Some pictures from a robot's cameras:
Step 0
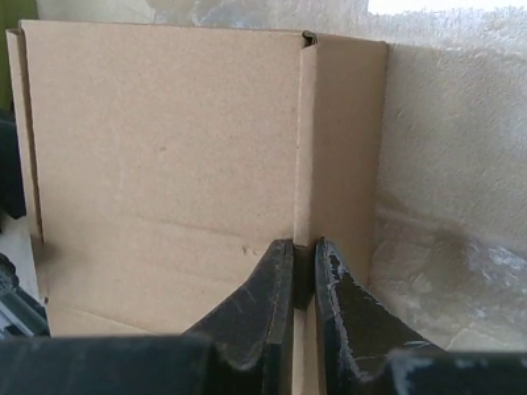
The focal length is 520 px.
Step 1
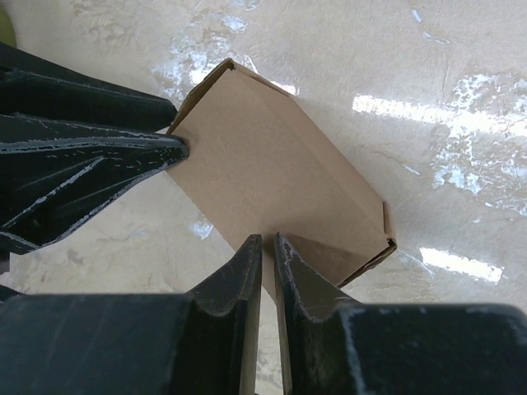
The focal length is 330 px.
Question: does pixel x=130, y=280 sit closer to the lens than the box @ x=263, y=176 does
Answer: No.

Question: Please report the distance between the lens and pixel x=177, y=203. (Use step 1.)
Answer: 288mm.

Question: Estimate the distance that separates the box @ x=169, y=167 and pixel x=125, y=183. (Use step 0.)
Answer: 19mm.

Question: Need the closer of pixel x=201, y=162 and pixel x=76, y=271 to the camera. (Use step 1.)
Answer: Pixel x=201, y=162.

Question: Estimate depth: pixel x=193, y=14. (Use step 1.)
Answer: 254mm.

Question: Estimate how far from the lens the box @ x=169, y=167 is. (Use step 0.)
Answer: 160mm.

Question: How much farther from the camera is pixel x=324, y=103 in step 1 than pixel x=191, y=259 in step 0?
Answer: 68mm.

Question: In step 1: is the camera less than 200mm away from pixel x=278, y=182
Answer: Yes.

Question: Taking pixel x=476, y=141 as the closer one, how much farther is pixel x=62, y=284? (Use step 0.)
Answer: 41mm.

